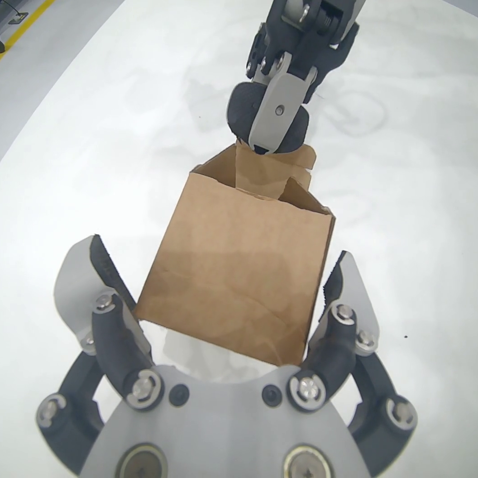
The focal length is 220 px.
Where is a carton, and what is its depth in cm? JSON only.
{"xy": [242, 254], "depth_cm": 10.5}
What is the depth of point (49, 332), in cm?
16.1
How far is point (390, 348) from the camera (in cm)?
16.7
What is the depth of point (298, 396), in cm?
5.2
